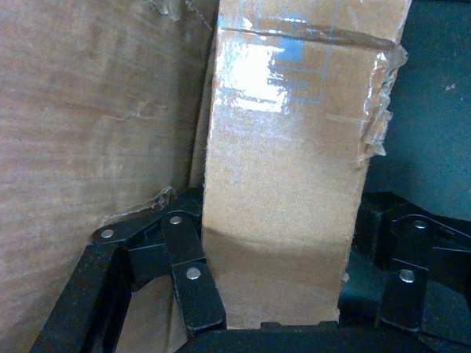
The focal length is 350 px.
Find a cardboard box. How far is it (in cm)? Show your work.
Position in the image: (311, 55)
Opposite edges: (208, 140), (373, 154)
Apparent size = √((373 − 208)² + (154 − 140)²) = 166 px
True size ≈ 5.4 cm
Depth = focal length × true size / apparent size = 350 × 5.4 / 166 = 11.4 cm
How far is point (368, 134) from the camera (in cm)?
11.0
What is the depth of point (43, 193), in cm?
9.7
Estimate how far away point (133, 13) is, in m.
0.107
